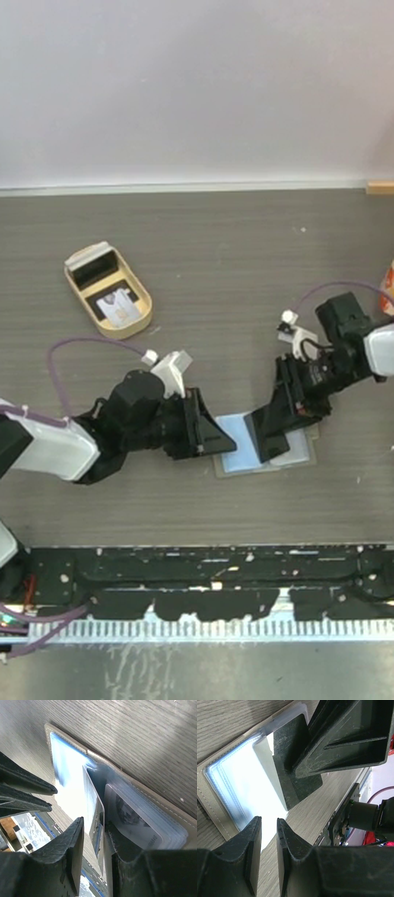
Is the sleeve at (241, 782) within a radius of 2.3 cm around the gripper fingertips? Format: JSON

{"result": false}

